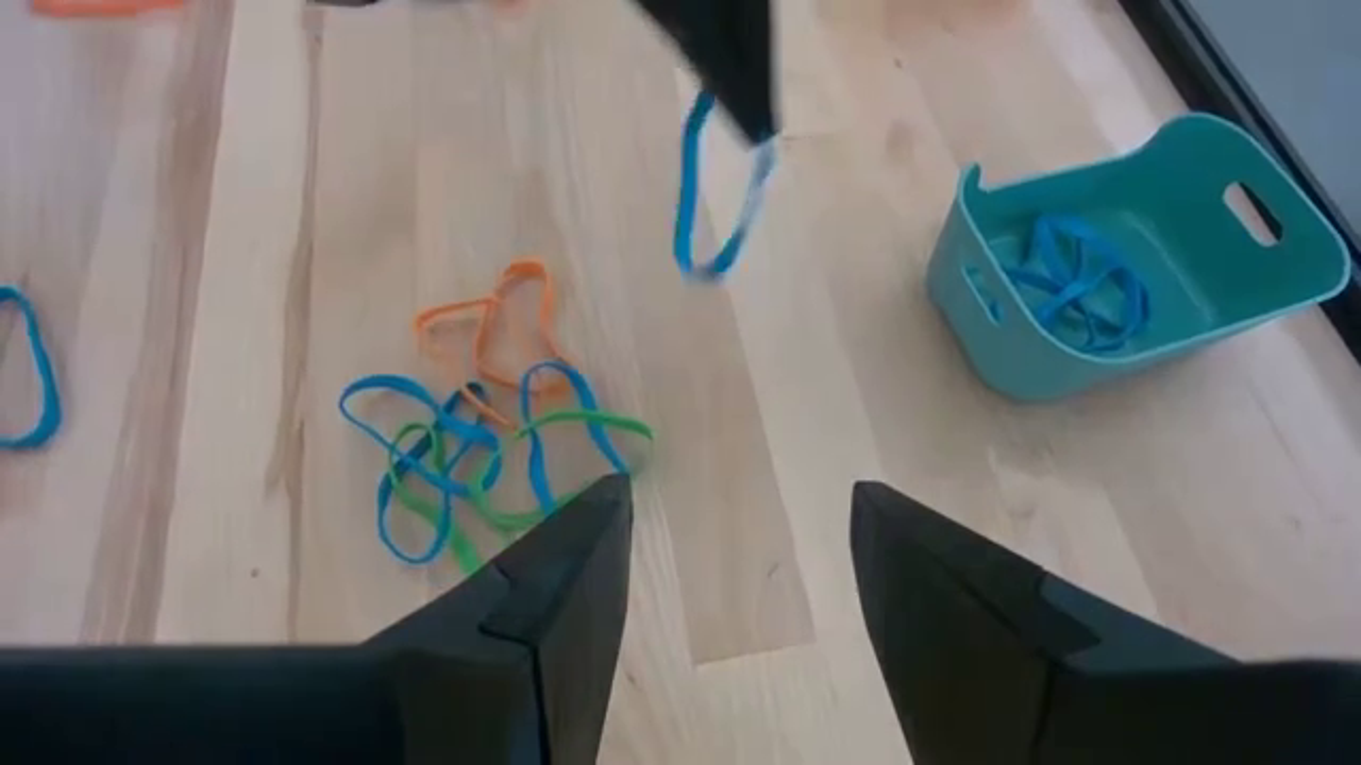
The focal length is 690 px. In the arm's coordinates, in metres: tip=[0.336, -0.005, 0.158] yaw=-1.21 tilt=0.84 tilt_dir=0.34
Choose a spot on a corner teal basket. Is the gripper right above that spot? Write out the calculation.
Corner teal basket: at (1221, 279)
Going straight down, the gripper lands at: (701, 639)
Gap right in the image ≈ 0.251 m
Gap up in the image ≈ 0.164 m
Image right, in the arm's axes = (cos(yaw), sin(yaw)) = (cos(-1.21), sin(-1.21)) = (0.353, -0.936)
Image up, in the arm's axes = (-sin(yaw), cos(yaw)) = (0.936, 0.353)
Move = gap right × image right + gap up × image up = 0.251 × (0.353, -0.936) + 0.164 × (0.936, 0.353) = (0.242, -0.177) m
New position = tip + move = (0.336, -0.005) + (0.242, -0.177) = (0.578, -0.182) m
Length of the move = √(0.242² + (-0.177)²) = 0.300 m
Lined up (within 0.02 m)? 0.300 ≥ 0.02, so no
